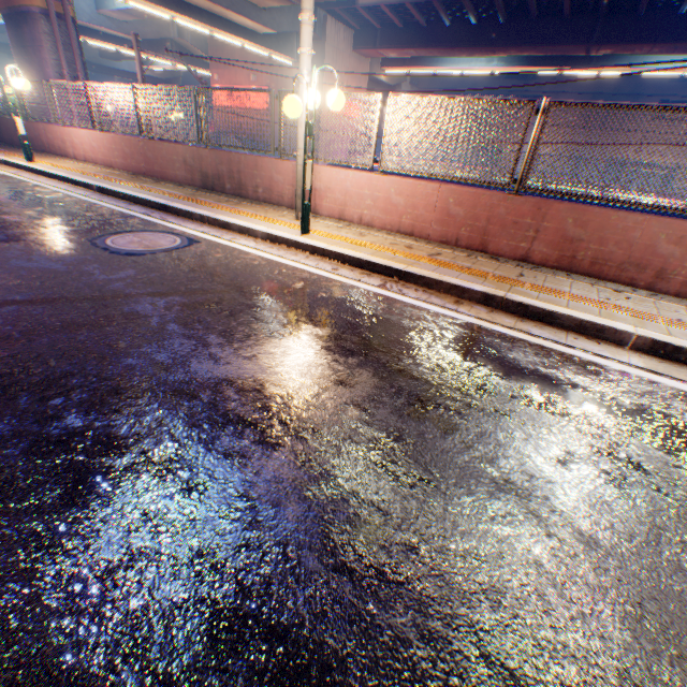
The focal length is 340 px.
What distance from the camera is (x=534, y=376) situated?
3135 millimetres

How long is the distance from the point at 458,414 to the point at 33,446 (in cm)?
267

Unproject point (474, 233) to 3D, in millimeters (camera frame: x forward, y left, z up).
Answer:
(6012, -2301, 1926)

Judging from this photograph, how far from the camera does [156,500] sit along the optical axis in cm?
172

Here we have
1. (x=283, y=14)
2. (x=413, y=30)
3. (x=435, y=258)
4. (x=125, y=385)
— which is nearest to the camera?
(x=125, y=385)

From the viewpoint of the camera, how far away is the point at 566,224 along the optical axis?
527cm

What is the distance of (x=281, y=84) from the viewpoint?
2698 cm

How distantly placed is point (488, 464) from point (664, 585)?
89 cm

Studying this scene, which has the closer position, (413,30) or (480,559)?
(480,559)

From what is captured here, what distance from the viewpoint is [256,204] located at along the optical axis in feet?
26.9

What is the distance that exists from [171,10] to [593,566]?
84.1 ft

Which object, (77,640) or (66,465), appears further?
(66,465)

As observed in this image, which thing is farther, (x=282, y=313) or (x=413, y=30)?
(x=413, y=30)

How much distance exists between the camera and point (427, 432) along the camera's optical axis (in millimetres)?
2355

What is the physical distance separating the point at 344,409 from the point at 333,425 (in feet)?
0.61

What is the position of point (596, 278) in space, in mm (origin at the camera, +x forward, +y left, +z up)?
(5320, -3915, 1006)

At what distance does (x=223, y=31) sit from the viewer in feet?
64.8

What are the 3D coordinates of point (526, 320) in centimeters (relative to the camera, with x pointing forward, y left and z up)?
(421, -225, 28)

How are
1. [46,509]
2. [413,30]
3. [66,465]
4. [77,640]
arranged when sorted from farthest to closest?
[413,30]
[66,465]
[46,509]
[77,640]

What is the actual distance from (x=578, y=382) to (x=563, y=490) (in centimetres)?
145

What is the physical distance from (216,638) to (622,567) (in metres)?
1.87

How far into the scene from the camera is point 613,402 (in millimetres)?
2906

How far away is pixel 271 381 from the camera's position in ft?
8.75
